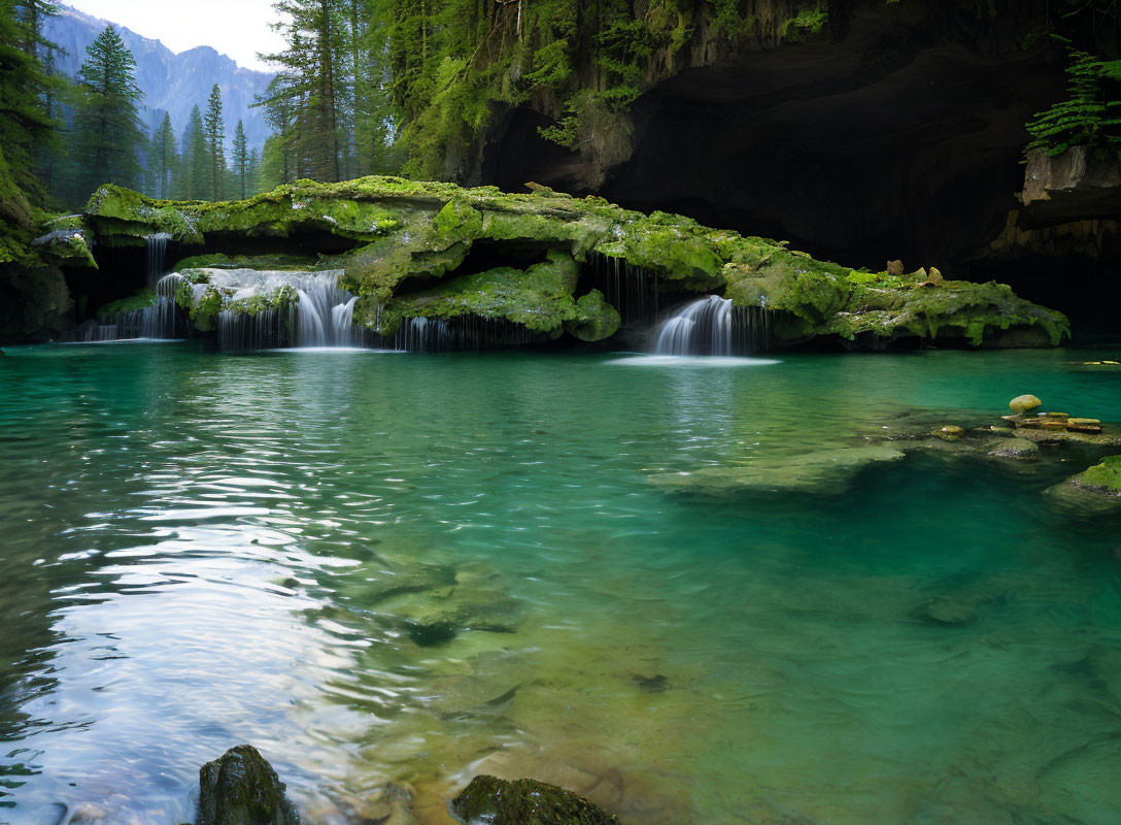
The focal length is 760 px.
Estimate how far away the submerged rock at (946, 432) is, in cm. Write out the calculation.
Edge pixels: (931, 433), (964, 433)
Physical size: about 32.3 cm
Size in the image = 964 - 931 = 33 px
Depth = focal length * physical size / size in the image = 760 * 32.3 / 33 = 743.9 cm
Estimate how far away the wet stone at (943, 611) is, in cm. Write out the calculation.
Edge pixels: (911, 611), (976, 611)
Physical size: about 30.6 cm
Size in the image = 976 - 911 = 65 px
Depth = focal length * physical size / size in the image = 760 * 30.6 / 65 = 357.8 cm
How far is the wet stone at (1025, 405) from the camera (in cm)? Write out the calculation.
Edge pixels: (1009, 408), (1040, 399)
Physical size: about 35.1 cm
Size in the image = sqrt((1040 - 1009)^2 + (408 - 399)^2) = 32 px
Depth = focal length * physical size / size in the image = 760 * 35.1 / 32 = 833.6 cm
